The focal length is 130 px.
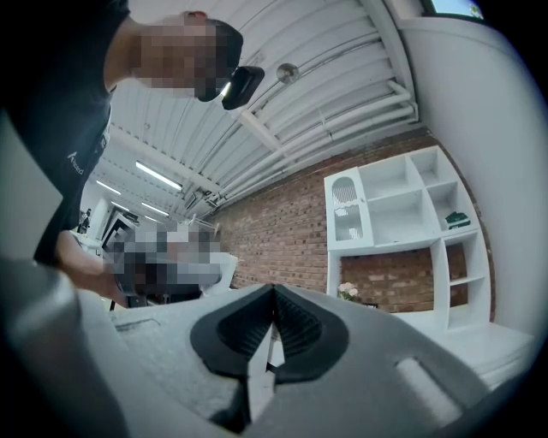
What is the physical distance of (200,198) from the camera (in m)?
3.39

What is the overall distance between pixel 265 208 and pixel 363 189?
158.0 cm

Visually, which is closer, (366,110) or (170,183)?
(366,110)

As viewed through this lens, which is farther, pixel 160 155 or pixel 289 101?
pixel 160 155

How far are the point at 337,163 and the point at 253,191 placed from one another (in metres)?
1.74

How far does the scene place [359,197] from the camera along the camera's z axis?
0.86 meters

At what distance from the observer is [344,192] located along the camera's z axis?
3.189ft

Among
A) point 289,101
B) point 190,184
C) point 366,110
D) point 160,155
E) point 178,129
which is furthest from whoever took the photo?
point 190,184

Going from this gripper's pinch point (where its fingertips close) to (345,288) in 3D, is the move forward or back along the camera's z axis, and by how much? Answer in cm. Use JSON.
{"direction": "forward", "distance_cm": 71.2}

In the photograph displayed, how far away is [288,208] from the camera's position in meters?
1.82

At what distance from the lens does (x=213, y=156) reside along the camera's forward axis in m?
2.42

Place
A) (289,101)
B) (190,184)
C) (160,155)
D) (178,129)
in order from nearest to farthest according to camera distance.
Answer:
1. (289,101)
2. (178,129)
3. (160,155)
4. (190,184)

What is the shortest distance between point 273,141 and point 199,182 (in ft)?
7.24

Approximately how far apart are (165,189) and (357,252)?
210.19 inches

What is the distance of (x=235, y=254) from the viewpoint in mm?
2254

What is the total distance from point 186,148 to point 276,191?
83.87 inches

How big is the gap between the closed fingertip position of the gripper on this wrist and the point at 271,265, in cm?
160.5

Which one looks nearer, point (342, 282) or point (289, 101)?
point (342, 282)

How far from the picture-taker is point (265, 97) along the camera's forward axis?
4.430 ft

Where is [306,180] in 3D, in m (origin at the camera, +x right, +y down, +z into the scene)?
(0.466, -0.533, 1.807)

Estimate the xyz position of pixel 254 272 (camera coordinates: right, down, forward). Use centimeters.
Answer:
(-28.4, 78.2, 175.5)

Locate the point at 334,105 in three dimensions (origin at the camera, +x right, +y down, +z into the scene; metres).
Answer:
(0.796, -1.499, 1.320)

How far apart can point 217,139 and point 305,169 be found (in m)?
1.67

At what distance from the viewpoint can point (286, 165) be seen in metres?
1.98

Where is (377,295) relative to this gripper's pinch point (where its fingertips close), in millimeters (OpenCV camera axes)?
(798, 549, 650)

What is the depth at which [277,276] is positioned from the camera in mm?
1476

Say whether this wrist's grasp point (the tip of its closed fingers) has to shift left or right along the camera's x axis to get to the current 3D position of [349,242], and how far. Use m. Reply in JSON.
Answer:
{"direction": "right", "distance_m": 0.512}
